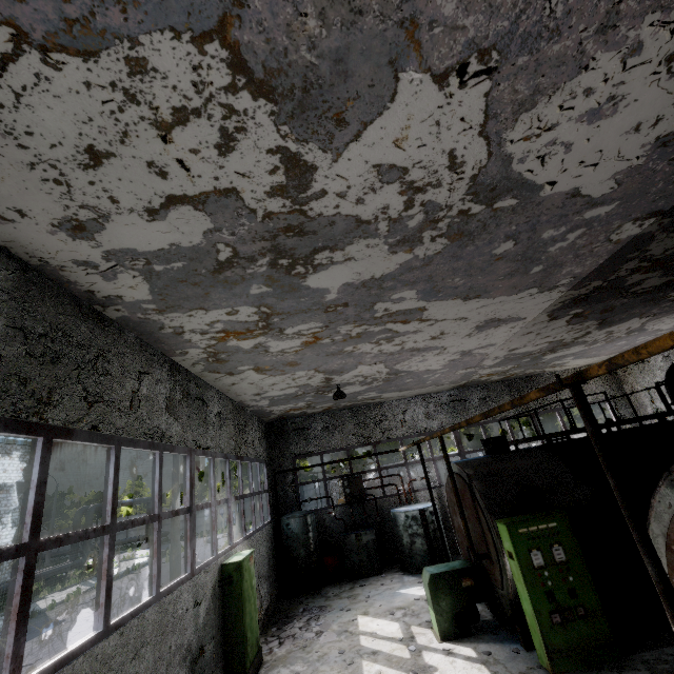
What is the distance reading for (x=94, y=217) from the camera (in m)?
3.56

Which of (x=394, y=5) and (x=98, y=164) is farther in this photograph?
(x=98, y=164)

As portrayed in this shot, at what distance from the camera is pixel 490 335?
982 cm

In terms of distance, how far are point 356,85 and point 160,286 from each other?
12.1ft

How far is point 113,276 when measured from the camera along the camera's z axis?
14.7 ft

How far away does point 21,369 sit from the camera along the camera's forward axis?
3682 mm

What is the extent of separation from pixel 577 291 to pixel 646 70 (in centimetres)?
564

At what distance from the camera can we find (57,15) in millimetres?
2102

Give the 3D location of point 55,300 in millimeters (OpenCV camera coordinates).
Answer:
(-3615, -466, 4324)

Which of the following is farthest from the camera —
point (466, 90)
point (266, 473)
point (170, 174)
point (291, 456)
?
point (291, 456)

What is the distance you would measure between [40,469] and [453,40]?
576 centimetres

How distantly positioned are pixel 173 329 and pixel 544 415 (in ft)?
121

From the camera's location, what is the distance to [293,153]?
3.27 meters

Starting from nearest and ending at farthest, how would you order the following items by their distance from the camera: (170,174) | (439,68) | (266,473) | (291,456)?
(439,68) < (170,174) < (266,473) < (291,456)

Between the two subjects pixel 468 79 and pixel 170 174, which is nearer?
pixel 468 79

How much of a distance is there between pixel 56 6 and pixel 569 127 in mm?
4436

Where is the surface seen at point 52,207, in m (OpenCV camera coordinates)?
(-2.84, -1.29, 3.37)

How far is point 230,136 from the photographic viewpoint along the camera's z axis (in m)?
3.01

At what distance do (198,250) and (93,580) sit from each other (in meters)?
32.3

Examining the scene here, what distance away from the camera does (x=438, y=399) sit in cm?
1702

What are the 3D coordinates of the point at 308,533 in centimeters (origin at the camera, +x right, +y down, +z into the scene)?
(-118, 802, 1376)

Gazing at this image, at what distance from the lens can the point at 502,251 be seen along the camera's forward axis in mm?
5617

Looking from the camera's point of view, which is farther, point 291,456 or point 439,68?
point 291,456
